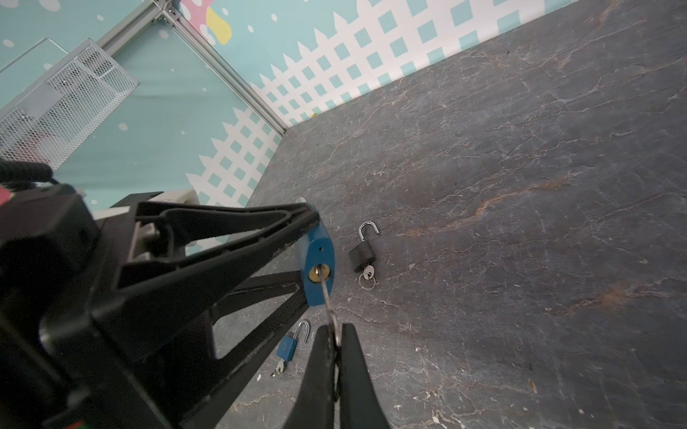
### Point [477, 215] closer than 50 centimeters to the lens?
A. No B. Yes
B. Yes

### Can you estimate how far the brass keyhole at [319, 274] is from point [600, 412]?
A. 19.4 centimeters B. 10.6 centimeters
A. 19.4 centimeters

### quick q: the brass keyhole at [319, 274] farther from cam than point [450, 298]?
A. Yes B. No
B. No

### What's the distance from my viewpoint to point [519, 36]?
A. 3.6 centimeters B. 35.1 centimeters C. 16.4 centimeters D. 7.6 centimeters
B. 35.1 centimeters

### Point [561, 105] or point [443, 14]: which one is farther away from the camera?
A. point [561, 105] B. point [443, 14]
B. point [443, 14]

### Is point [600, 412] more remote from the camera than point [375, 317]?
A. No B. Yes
A. No

